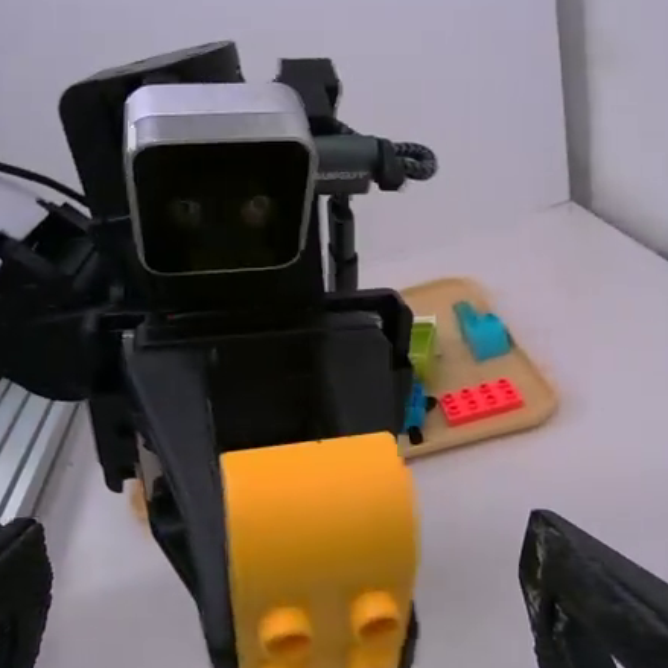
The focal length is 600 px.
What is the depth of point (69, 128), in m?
0.215
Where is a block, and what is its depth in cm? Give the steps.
Position in the image: (323, 543)
Opposite edges: (230, 572), (419, 557)
Size in pixels = √((419 − 230)² + (572 − 557)²) = 190 px
Actual size ≈ 3.1 cm
Distance from the camera = focal length × actual size ÷ size in pixels = 600 × 3.1 ÷ 190 = 9.8 cm
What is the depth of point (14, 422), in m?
0.671
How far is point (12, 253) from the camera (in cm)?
23.7
